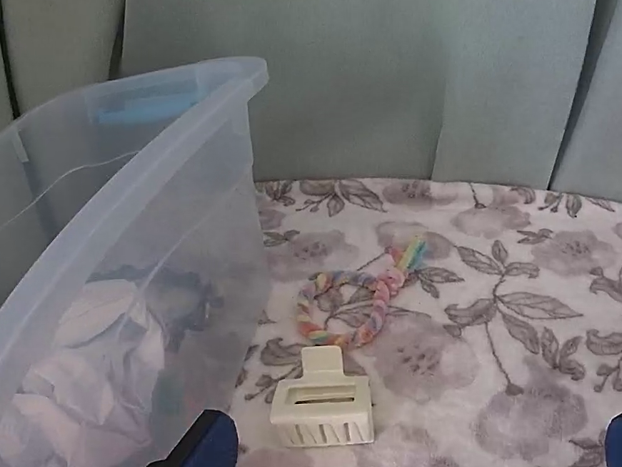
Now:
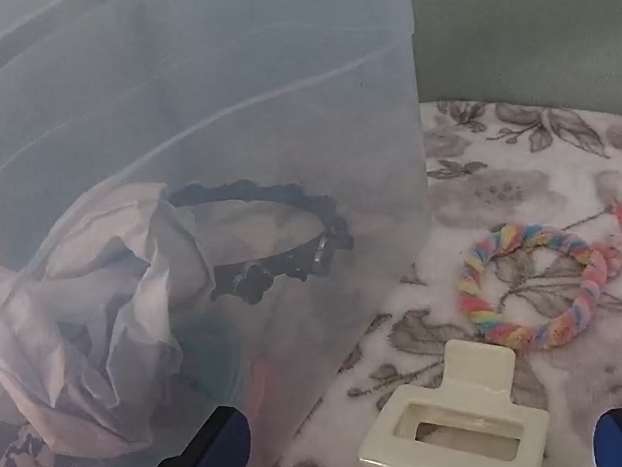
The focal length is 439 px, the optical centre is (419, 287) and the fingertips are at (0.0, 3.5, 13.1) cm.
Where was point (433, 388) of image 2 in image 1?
[299, 377]
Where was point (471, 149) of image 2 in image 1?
[286, 220]
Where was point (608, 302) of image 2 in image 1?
[393, 311]
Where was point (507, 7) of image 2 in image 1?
[304, 111]
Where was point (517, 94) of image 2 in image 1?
[314, 171]
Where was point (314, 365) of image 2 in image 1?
[218, 386]
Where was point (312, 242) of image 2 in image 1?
[200, 306]
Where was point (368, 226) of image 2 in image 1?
[234, 291]
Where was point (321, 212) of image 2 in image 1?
[192, 285]
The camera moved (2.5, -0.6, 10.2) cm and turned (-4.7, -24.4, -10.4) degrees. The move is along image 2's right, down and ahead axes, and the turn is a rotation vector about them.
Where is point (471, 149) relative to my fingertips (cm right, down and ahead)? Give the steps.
Match in image 1: (286, 220)
Lens distortion: small
Without the rotation = (286, 220) rotated by (4.7, 24.4, 10.4) degrees = (493, 179)
Parallax in y = 179 - 149 = 30 px
Pixels from centre = 179 - 287 = -108 px
Depth = (focal length * move down - pixels from centre * move ahead) / parallax = (439 * (-0.6) - (-108) * 10.2) / 30 = (-263.4 - (-1101.6)) / 30 = 838.2 / 30 = 27.9 cm
Right of the camera ≈ 3.4 cm
Down from the camera ≈ -9.1 cm
From the fingertips = (right, down, depth) - fingertips = (3.4, -9.1, 27.9) - (0.0, 3.5, 13.1) = (3.4, -12.6, 14.8) cm
Between the fingers? no
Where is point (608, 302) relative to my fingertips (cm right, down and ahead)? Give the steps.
Match in image 1: (393, 311)
Lens distortion: too large to triangulate
Depth by eye ≈ 17.2 cm
Right of the camera ≈ 7.9 cm
Down from the camera ≈ 0.6 cm
From the fingertips = (right, down, depth) - fingertips = (7.9, 0.6, 17.2) - (0.0, 3.5, 13.1) = (7.9, -2.9, 4.1) cm
Between the fingers? no
